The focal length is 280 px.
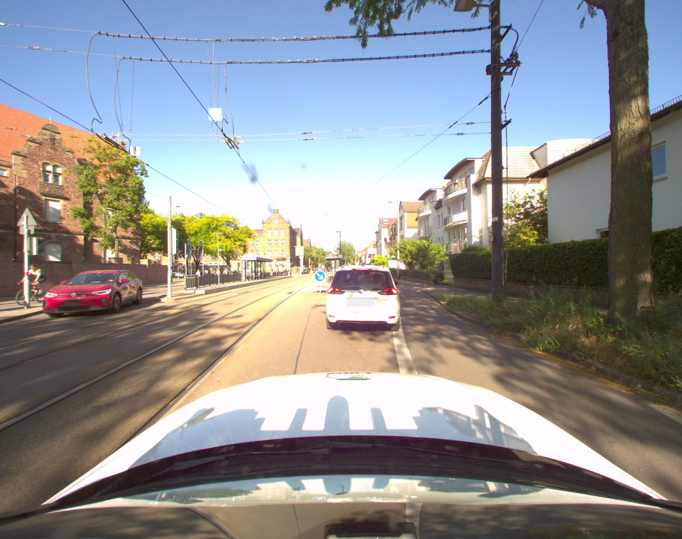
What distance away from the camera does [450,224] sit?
2752 cm

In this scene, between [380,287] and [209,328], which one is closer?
[380,287]

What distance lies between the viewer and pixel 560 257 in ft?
32.0

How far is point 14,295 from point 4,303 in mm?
4414

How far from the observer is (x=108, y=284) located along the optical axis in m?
10.8

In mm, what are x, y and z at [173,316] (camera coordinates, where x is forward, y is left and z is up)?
(9566, 5712, -1586)

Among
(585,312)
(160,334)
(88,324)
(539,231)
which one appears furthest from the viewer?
(539,231)

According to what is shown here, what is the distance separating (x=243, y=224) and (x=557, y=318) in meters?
59.0

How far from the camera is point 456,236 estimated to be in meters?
27.8

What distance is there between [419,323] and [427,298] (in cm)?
661

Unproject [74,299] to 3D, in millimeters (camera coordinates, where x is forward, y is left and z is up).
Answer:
(9838, 9295, -1035)

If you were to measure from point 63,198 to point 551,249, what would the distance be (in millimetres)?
45184

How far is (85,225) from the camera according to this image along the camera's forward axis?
2993cm

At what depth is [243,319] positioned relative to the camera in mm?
8681

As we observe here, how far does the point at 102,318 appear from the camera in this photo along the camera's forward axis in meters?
9.58

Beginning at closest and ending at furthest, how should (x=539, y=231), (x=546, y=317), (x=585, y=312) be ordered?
(x=585, y=312) → (x=546, y=317) → (x=539, y=231)

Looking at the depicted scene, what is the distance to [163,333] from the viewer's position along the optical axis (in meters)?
6.96

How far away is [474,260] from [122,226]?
3910cm

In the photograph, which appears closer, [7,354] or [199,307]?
[7,354]

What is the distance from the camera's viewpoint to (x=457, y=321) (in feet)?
26.6

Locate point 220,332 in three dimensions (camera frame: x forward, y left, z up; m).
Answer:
(6.82, 2.93, -1.53)

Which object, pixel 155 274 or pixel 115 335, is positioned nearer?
pixel 115 335

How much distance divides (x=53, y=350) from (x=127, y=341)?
4.01 feet
